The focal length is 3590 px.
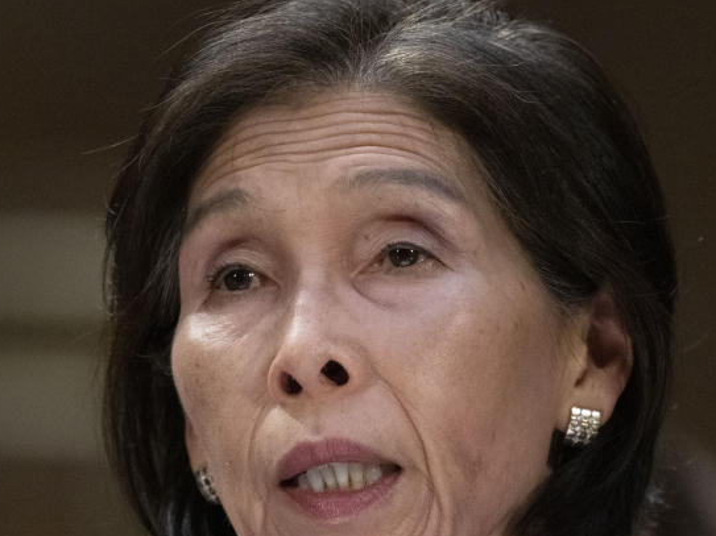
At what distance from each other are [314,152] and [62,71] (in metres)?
4.41

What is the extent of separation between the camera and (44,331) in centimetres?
820

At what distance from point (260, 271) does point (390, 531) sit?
1.33 feet

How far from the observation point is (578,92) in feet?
14.1

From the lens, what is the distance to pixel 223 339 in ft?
13.6

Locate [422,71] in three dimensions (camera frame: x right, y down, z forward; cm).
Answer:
(7, -23, 414)

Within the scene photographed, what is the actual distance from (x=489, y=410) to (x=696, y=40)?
4.67 meters

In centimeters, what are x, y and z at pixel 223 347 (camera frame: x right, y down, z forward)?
(-15, 9, 412)

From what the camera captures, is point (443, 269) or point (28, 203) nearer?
point (443, 269)

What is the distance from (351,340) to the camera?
12.8 feet

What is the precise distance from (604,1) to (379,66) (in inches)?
172

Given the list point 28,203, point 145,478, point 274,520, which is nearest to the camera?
point 274,520

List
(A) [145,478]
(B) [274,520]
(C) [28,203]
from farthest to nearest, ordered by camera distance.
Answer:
(C) [28,203], (A) [145,478], (B) [274,520]

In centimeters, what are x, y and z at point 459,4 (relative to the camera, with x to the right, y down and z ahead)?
(13, -33, 447)

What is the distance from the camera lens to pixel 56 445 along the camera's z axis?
26.6ft

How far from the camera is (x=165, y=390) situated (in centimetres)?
461

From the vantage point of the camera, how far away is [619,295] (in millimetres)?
4243

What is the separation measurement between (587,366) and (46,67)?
429cm

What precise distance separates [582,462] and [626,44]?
4369 mm

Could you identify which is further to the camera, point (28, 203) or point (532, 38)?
point (28, 203)

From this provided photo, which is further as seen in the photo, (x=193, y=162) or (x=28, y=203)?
(x=28, y=203)

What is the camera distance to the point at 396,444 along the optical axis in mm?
3873

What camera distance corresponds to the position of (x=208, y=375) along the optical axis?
13.5ft
